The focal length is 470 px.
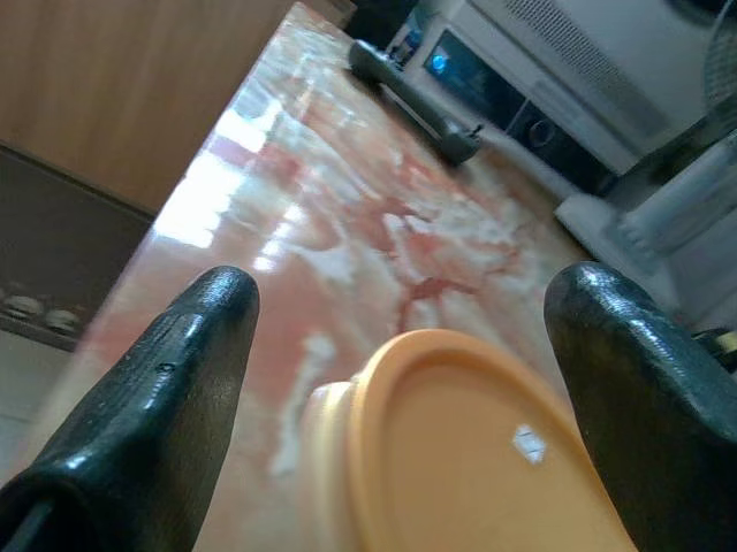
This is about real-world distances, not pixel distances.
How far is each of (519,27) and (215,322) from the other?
0.953 m

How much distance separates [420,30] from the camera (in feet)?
2.964

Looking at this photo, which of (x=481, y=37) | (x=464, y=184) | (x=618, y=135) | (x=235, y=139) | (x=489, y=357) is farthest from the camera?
(x=618, y=135)

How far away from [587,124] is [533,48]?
210 millimetres

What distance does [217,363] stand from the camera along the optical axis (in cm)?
7.6

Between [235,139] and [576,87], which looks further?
[576,87]

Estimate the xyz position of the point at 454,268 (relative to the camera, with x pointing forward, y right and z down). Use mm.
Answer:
(373, 68, -7)

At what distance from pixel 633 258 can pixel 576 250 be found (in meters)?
0.088

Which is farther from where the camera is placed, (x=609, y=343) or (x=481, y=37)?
(x=481, y=37)

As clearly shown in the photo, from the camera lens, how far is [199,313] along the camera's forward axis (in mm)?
78

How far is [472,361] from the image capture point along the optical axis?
0.180 m

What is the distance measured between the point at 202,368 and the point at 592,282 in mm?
73

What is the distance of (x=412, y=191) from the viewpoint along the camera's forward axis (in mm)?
434

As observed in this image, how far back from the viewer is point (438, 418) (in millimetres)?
154

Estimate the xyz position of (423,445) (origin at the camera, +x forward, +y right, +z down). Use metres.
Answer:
(0.141, 0.016, 0.052)

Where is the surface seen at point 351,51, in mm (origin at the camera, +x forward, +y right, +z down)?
(580, -23, -287)

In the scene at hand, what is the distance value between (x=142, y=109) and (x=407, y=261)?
0.933 m

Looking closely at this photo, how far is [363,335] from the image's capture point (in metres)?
0.245

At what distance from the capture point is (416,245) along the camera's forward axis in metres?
0.360

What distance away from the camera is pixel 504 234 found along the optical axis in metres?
0.521

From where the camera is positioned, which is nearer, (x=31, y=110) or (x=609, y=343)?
(x=609, y=343)

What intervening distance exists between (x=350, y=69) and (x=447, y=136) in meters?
0.164

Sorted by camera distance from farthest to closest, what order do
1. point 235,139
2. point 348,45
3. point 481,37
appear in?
point 481,37 → point 348,45 → point 235,139
